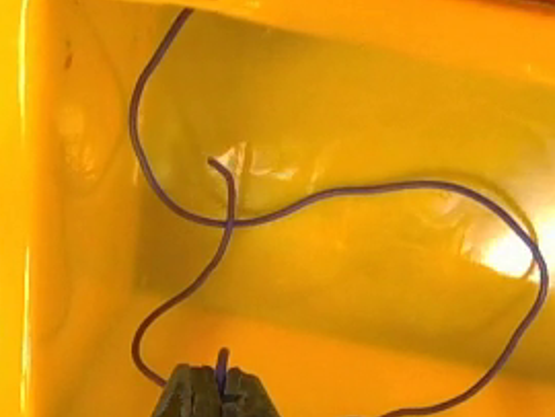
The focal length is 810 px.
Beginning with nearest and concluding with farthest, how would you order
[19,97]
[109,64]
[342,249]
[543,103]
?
[19,97] < [109,64] < [543,103] < [342,249]

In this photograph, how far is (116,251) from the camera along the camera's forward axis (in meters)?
0.205

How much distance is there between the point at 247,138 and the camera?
0.211 m

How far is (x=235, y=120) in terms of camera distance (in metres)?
0.209

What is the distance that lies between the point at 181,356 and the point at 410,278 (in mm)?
65

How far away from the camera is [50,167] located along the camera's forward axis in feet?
0.471

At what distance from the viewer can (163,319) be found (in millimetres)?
226

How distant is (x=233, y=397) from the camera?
0.414 ft

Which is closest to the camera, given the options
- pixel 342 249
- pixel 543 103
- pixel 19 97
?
pixel 19 97

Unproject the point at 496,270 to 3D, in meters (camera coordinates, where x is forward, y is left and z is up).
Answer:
(0.215, -0.057, -0.017)

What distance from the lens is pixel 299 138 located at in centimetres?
20.9

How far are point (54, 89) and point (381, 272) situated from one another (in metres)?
0.112

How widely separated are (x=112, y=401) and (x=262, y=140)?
76 millimetres

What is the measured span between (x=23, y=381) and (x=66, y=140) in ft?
0.166

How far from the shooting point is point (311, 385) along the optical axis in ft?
0.696

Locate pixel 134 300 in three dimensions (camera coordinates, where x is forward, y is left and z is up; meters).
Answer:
(0.228, 0.041, -0.027)

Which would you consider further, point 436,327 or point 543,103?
point 436,327

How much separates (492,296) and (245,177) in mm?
73

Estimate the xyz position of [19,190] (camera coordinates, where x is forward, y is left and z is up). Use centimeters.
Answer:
(14.2, 4.6, 0.3)

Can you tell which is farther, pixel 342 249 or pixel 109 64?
pixel 342 249

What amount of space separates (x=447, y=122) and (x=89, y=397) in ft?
0.360

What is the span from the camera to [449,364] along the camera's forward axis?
22.7 cm
